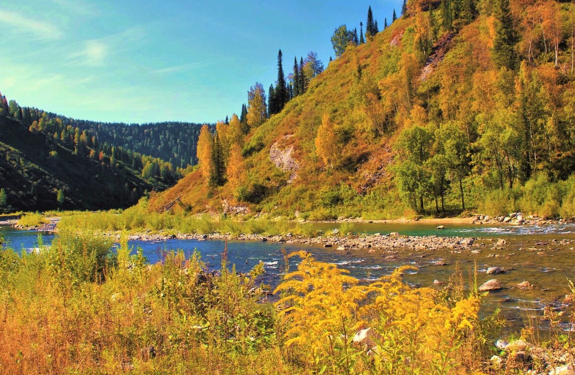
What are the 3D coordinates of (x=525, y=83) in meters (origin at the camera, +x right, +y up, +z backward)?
(28.50, 12.51, -37.45)

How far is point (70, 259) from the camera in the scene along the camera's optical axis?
9977mm

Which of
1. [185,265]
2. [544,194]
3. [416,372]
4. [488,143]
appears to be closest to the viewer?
[416,372]

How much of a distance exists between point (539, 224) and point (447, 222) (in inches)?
353

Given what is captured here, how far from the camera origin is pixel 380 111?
5976 cm

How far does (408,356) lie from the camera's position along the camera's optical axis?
10.3 feet

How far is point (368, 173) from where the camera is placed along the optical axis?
5322cm

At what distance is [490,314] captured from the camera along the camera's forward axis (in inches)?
334

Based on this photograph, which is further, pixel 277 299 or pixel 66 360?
pixel 277 299

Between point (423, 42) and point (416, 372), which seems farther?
point (423, 42)

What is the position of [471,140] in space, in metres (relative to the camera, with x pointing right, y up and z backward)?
(26.28, 6.75, -44.55)

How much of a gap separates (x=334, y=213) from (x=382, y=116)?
2398 centimetres

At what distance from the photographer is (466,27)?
218 feet

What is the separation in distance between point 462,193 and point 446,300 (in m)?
37.3

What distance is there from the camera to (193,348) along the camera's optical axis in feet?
16.2

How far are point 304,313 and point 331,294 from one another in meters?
0.63

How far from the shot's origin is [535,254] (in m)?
16.1

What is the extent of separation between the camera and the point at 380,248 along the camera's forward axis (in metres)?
21.3

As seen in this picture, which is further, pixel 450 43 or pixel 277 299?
pixel 450 43

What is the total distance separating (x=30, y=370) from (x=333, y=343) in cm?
420

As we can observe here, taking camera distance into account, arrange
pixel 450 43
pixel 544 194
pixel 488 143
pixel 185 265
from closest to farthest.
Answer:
pixel 185 265 < pixel 544 194 < pixel 488 143 < pixel 450 43

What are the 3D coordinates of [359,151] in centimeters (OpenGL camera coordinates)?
(1369, 687, -5937)

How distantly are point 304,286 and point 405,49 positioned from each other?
8000cm
